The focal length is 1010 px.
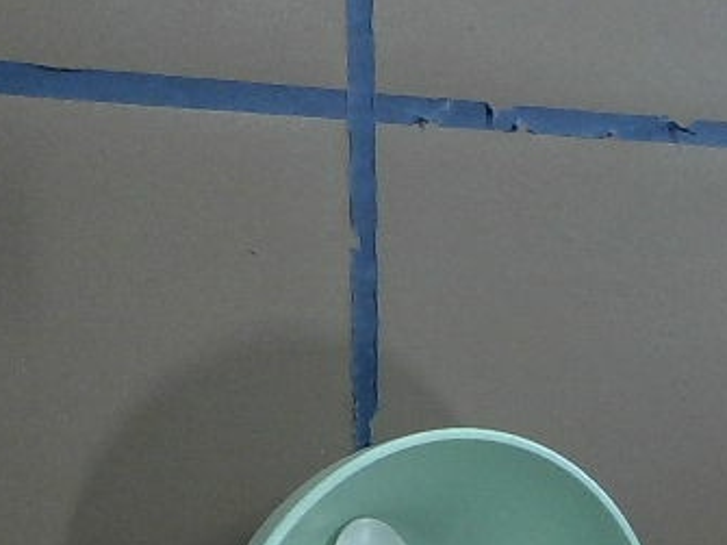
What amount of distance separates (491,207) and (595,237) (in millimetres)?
43

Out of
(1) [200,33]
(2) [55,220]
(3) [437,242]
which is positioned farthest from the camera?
(3) [437,242]

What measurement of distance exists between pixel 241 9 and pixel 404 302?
10.8 centimetres

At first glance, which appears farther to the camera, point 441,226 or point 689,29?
point 689,29

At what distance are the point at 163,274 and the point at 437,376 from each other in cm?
9.6

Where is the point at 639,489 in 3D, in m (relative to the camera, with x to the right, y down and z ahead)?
(0.097, 0.076, 0.363)

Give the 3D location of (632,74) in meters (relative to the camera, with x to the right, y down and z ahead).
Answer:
(0.100, -0.074, 0.373)

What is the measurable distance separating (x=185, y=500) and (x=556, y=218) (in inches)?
6.22

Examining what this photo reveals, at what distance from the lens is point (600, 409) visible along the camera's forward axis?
35.8 centimetres

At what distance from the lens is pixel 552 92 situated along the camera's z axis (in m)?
0.359

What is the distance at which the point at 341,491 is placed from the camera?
279 millimetres

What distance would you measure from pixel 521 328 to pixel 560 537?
0.074 m

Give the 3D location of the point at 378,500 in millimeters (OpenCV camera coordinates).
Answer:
(4, 67, 302)

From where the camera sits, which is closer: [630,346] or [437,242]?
[437,242]

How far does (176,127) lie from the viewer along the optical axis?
0.304m

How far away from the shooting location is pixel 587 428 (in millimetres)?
356

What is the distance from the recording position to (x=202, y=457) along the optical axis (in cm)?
30.2

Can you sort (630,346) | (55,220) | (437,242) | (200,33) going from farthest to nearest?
(630,346)
(437,242)
(200,33)
(55,220)

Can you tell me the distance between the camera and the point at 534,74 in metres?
0.356

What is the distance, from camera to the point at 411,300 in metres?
0.332

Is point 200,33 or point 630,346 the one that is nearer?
point 200,33

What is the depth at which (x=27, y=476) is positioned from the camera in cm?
28.2

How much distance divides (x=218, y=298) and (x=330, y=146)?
61mm
